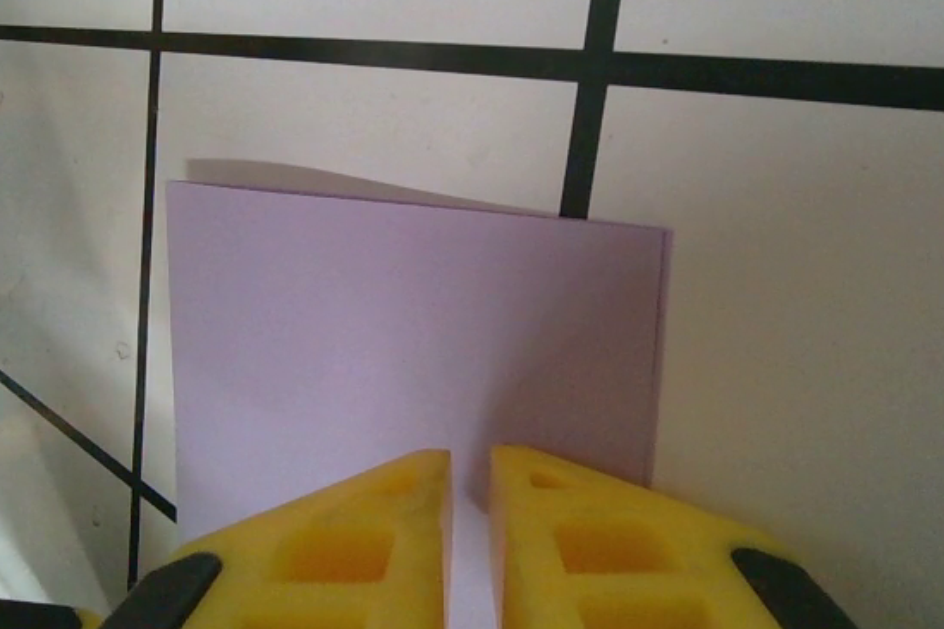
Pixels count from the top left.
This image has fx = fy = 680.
- What lateral offset do the fingertips have to make up to be aligned with the paper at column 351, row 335? Reply in plain English.
- It's 19 mm to the left.
- Distance the end effector must still advance to come level with the paper? Reply in plain English.
- It's 21 mm.
- In the gripper's own coordinates, how far up or down is the paper from its approach axis? Reply in plain English.
- Looks like 9 mm up.
